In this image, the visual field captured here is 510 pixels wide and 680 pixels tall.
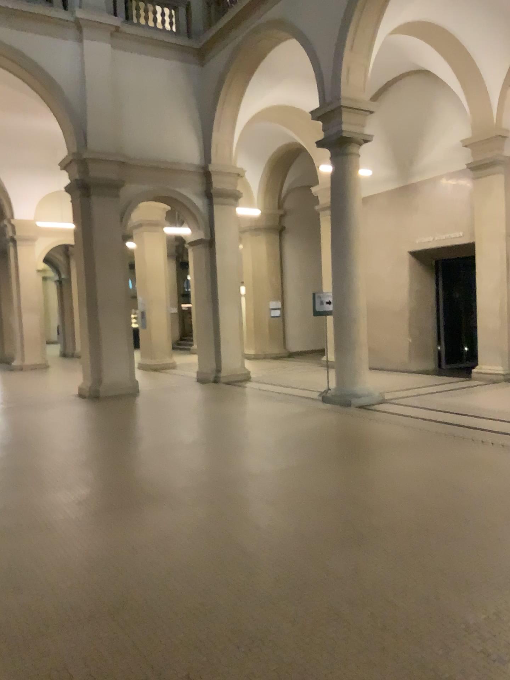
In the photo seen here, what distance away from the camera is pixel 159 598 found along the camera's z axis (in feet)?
10.2

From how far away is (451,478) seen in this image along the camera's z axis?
4852 mm

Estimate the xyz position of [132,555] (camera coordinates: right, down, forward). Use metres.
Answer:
(-0.78, 1.44, 3.67)

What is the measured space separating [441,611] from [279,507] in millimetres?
1690

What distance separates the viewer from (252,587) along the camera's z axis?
319cm

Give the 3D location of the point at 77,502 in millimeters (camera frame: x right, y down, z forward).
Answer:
(-1460, 1399, 4695)

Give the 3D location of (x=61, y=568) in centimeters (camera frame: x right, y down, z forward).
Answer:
(-119, 146, 352)

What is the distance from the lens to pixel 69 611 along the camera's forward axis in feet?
9.92

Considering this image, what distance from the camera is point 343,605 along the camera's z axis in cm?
297

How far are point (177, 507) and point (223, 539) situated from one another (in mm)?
749

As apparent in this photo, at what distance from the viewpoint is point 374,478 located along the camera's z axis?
4.94 m

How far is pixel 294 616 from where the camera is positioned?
289 cm

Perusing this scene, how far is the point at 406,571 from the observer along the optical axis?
332 centimetres

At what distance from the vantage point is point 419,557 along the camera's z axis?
3477mm
